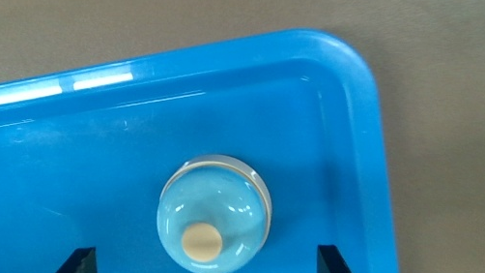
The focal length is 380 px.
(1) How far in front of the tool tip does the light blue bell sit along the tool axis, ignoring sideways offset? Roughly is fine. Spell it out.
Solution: twenty-two millimetres
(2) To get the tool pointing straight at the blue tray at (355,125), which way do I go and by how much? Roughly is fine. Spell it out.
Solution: right: sixty-nine millimetres / up: fifty-four millimetres
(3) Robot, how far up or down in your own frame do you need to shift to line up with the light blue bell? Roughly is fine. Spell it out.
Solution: up: eight millimetres
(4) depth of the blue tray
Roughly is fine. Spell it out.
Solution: one hundred seventy-four millimetres
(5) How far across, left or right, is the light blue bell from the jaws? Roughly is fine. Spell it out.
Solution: right: two millimetres
